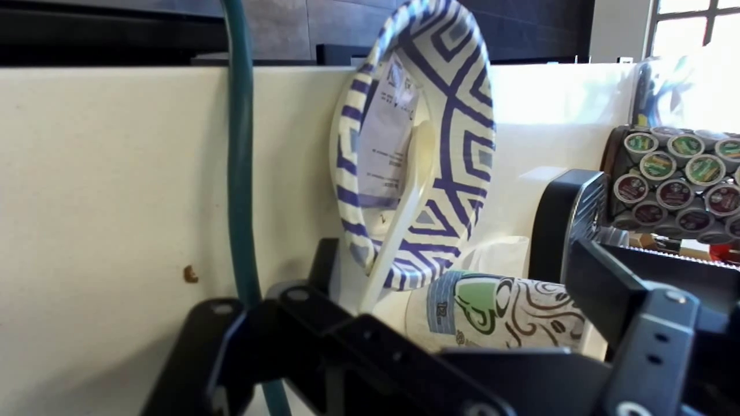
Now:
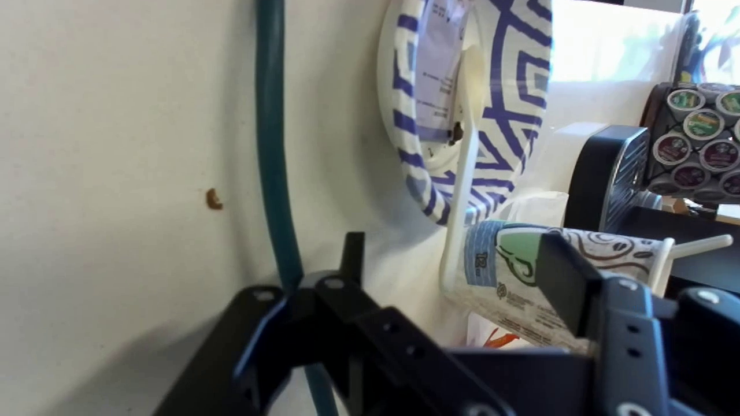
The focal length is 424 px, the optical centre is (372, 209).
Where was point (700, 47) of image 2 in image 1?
[654, 92]
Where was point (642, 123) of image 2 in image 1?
[602, 164]
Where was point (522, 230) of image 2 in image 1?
[478, 281]
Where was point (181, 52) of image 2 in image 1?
[163, 155]
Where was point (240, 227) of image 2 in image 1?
[214, 296]
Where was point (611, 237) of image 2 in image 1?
[555, 287]
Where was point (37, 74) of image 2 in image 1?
[42, 187]
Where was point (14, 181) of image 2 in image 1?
[19, 275]
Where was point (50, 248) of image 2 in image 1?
[46, 329]
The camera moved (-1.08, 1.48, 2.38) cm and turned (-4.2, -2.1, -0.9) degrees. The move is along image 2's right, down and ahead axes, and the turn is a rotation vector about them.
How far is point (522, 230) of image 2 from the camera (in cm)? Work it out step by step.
Same point in image 1: (478, 281)
Lens distortion: small
Without the rotation = (478, 281) rotated by (4.2, 2.1, 0.9) degrees = (493, 252)
Shift in x = 493 - 522 = -29 px
Pixels from centre = 493 - 372 = 121 px
Depth = (focal length * move right - pixels from centre * move ahead) / shift = (424 * (-1.08) - 121 * 2.38) / (-29) = (-457.92 - 287.98) / (-29) = -745.9 / (-29) = 25.7 cm
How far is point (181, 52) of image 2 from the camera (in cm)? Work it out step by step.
Same point in image 1: (163, 155)
Lens distortion: small
Without the rotation = (163, 155) rotated by (4.2, 2.1, 0.9) degrees = (181, 121)
Shift in y = 121 - 52 = 69 px
Pixels from centre = 121 - 209 = -88 px
Depth = (focal length * move down - pixels from centre * move ahead) / shift = (424 * 1.48 - (-88) * 2.38) / 69 = (627.52 - (-209.44)) / 69 = 836.96 / 69 = 12.1 cm
